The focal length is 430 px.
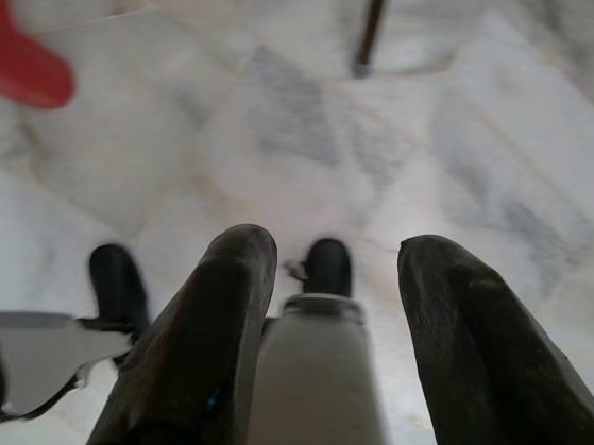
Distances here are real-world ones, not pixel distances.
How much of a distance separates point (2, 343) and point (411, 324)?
36.6 cm

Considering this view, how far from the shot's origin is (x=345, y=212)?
62.6 centimetres

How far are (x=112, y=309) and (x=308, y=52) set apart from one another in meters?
0.464

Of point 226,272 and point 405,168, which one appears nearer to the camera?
point 226,272

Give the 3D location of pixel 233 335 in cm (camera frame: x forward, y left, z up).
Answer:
(6.1, 0.9, -1.6)

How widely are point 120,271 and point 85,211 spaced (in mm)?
106

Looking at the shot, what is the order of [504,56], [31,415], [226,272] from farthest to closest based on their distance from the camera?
[504,56] → [31,415] → [226,272]

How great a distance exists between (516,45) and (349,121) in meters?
0.267

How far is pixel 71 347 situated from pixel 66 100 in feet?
1.274

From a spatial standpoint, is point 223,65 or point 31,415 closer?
point 31,415

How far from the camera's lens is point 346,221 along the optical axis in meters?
0.627

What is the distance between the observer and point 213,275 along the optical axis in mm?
71

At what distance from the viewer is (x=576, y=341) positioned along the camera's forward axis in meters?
0.619

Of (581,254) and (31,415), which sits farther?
(581,254)

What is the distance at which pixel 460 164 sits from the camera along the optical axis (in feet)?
2.018

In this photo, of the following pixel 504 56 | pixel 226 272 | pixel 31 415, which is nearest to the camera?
pixel 226 272

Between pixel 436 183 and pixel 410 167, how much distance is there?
44 millimetres

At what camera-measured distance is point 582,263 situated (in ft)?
2.012

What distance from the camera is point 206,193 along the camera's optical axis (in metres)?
0.634

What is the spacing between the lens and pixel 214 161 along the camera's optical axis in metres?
0.632

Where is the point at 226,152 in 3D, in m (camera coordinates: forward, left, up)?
(0.630, 0.103, 0.103)

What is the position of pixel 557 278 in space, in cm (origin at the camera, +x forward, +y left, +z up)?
(61.7, -38.5, -8.4)

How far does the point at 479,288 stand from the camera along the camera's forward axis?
6.8 centimetres
